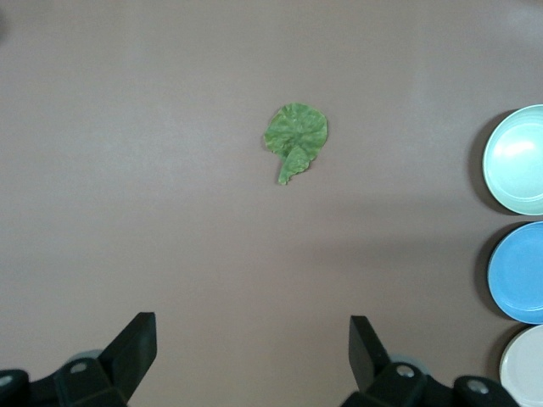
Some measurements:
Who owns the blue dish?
The photo can't tell me who owns the blue dish.

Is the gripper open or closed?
It's open.

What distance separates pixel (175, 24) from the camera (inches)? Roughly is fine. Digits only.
23

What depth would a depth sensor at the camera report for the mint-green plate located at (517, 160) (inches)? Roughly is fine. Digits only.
24

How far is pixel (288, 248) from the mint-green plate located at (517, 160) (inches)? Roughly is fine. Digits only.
18

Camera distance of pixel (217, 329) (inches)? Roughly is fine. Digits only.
25

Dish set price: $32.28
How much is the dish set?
$32.28

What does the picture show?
A crinkled green leaf lies on a plain greyish surface, with mint-green, blue and white dishes along the right edge and two black gripper fingers at the bottom.

